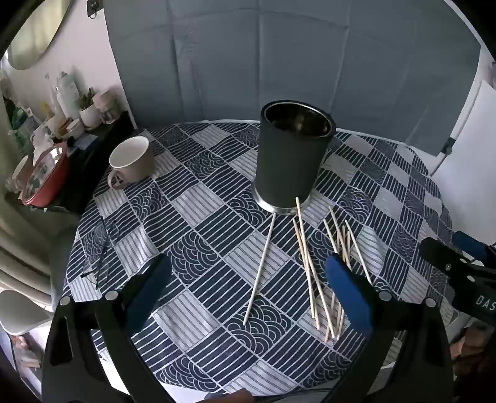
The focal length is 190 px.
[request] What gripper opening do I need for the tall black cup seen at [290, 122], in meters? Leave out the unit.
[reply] 0.094
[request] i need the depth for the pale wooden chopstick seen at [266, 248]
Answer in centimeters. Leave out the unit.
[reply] 29.7
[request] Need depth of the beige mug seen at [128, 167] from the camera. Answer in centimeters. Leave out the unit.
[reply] 31.6
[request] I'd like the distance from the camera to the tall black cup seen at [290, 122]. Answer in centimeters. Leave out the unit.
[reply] 29.1
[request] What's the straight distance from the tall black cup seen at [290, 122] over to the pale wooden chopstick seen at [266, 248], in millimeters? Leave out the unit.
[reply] 210
